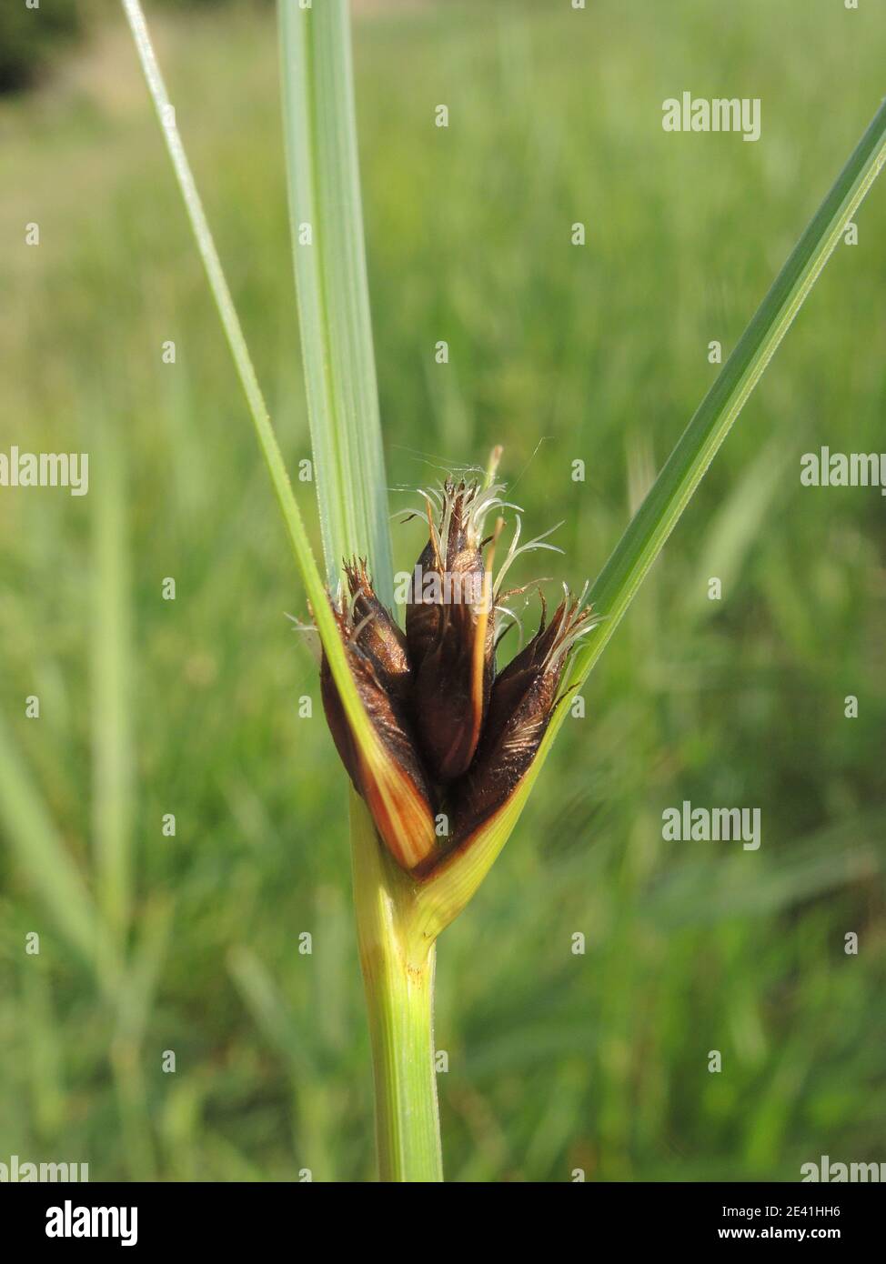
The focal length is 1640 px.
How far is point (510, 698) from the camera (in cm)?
9.0
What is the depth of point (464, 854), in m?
0.086
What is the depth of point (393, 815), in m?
0.085
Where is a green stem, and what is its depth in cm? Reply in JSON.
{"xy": [397, 1008], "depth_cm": 8.6}
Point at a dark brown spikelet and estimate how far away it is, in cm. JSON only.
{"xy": [388, 722], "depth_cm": 8.8}
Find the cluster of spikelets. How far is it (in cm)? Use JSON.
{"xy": [447, 683], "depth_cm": 8.8}
